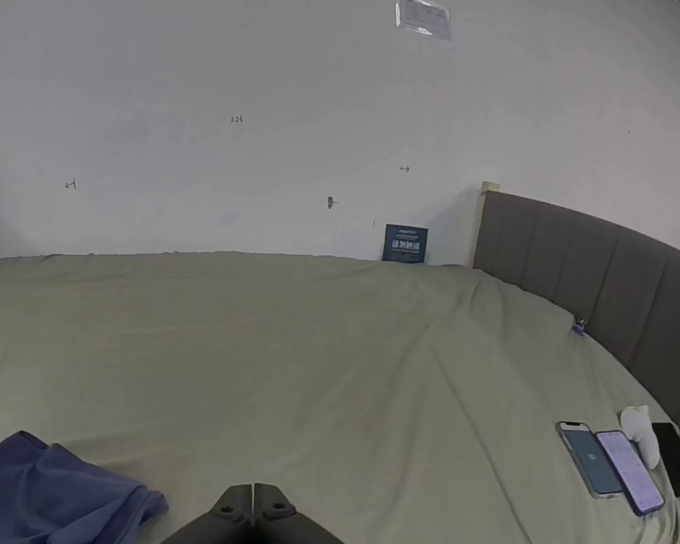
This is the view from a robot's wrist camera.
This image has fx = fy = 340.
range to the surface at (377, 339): 61.7 cm
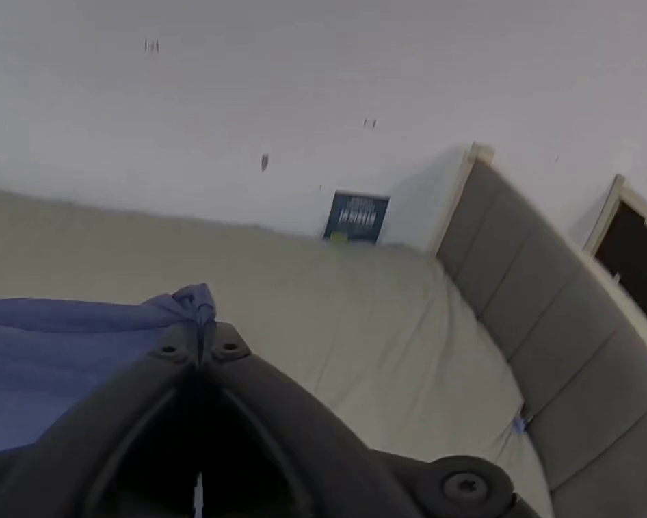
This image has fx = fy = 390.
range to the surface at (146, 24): 77.8 cm
